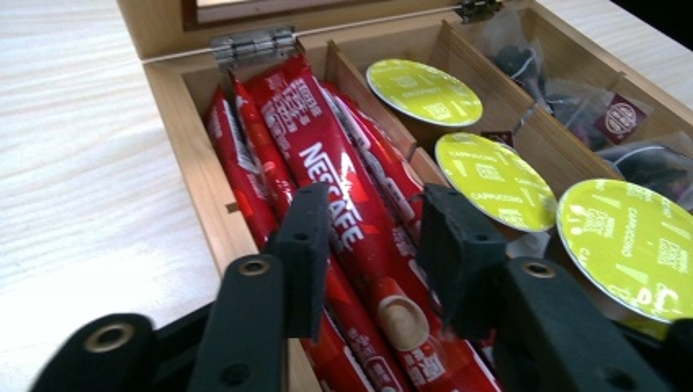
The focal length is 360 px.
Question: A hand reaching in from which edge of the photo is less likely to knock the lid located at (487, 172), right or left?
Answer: left

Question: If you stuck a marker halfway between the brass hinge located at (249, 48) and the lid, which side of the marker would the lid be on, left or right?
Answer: right

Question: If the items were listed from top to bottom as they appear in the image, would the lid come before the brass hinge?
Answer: no

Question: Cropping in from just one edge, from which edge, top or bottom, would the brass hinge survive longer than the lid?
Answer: bottom

